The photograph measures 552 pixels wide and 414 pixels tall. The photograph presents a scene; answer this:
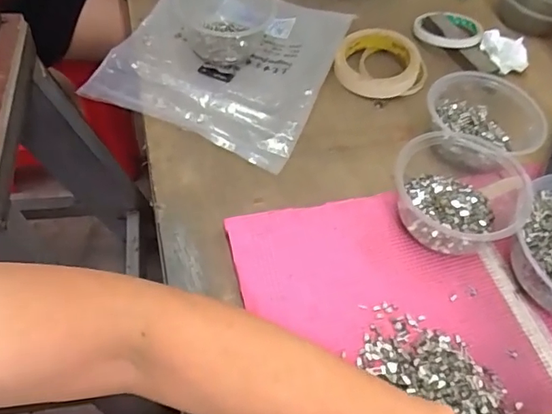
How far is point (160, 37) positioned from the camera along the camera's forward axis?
0.58 m

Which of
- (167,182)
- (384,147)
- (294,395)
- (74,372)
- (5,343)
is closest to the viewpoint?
(5,343)

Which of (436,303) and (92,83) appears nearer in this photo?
(436,303)

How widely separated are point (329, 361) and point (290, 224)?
0.16 meters

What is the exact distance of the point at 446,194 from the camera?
18.61 inches

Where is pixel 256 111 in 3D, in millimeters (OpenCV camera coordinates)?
(-22, -105, 540)

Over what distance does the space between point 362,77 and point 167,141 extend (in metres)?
0.23

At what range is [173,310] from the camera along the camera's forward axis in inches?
12.23

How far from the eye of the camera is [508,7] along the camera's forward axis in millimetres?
657

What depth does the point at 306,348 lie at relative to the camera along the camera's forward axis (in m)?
0.33

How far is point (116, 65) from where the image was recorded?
553mm

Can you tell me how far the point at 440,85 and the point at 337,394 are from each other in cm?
34.6

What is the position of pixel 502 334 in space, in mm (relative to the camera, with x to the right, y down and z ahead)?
(185, 103, 427)

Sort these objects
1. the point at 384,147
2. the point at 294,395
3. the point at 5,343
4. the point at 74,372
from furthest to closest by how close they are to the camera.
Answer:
the point at 384,147 > the point at 294,395 > the point at 74,372 > the point at 5,343

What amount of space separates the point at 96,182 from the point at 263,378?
2.545 feet

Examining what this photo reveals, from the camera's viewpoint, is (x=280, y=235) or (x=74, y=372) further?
(x=280, y=235)

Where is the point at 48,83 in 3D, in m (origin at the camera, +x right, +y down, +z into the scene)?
(-0.340, -0.186, 0.736)

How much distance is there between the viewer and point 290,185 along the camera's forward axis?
492 millimetres

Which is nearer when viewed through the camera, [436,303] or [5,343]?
[5,343]

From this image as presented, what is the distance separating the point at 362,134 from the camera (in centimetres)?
54.3

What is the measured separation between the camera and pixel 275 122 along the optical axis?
0.53m

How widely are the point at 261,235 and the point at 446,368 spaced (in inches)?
7.11

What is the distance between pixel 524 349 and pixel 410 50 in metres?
0.34
